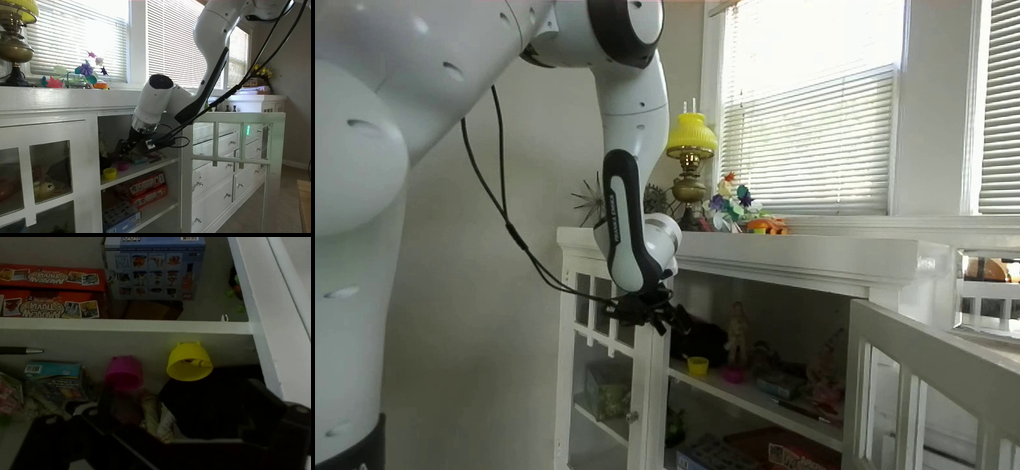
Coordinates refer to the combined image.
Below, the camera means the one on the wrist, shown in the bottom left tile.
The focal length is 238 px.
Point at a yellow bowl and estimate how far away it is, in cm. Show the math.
Location: (188, 352)
Edges: (167, 363), (211, 360)
Span in the image = sqrt((211 - 167)**2 + (363 - 360)**2) = 44 px
Physical span ~ 5.5 cm
Depth = focal length * physical span / span in the image = 238 * 5.5 / 44 = 29.8 cm
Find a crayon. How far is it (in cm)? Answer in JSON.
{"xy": [201, 363], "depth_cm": 29.7}
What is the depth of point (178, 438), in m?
0.432
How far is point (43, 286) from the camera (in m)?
0.530
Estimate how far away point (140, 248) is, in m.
0.455
